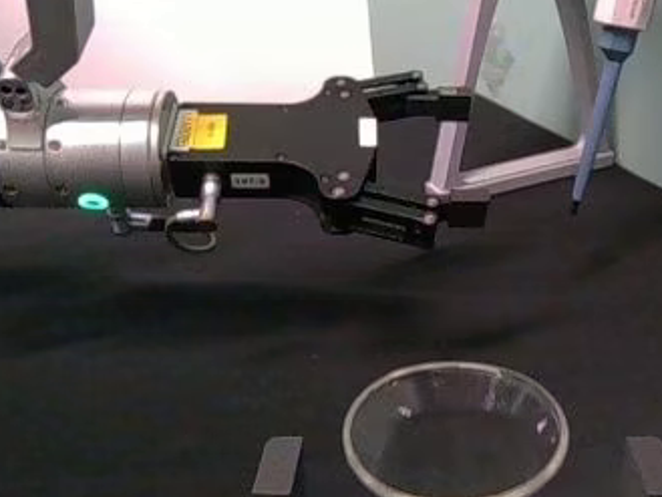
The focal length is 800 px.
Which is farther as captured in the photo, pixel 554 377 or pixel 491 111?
pixel 491 111

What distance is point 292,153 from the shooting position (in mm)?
370

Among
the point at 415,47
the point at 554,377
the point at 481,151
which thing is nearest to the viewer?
the point at 554,377

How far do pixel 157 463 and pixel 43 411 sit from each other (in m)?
0.082

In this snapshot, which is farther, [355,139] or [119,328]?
[119,328]

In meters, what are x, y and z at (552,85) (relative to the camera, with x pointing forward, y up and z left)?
(0.719, 0.153, -0.207)

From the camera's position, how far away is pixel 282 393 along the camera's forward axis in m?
0.415

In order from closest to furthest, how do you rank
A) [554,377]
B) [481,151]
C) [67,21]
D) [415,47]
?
[67,21] → [554,377] → [481,151] → [415,47]

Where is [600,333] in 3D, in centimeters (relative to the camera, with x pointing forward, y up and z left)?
(43.1, -4.7, -15.1)

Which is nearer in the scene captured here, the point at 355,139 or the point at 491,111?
the point at 355,139

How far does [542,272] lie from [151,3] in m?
0.726

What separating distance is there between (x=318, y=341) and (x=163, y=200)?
12.5cm

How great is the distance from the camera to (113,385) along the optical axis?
0.439 metres

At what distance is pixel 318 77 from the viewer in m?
1.136

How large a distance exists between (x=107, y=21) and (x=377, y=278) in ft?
2.235

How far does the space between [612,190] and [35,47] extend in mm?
432

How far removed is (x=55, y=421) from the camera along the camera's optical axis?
0.416 m

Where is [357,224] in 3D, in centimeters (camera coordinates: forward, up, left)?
(36.7, 1.1, -1.3)

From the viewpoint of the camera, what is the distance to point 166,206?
1.275ft

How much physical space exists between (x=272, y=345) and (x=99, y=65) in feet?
2.355

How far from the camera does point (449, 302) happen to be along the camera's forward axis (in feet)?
1.561

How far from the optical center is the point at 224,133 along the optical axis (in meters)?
0.381

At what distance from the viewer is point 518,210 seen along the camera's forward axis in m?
0.580
